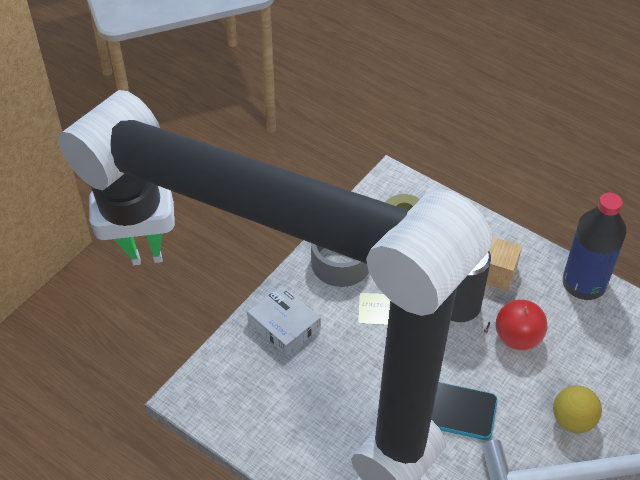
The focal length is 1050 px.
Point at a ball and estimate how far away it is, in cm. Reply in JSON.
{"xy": [577, 409], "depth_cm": 137.0}
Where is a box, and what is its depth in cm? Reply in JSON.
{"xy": [284, 320], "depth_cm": 149.6}
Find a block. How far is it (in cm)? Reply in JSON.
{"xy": [503, 263], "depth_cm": 153.1}
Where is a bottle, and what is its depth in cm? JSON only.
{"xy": [595, 249], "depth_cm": 146.2}
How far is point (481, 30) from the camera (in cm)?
318.8
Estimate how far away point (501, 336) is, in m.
1.472
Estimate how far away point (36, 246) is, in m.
2.486
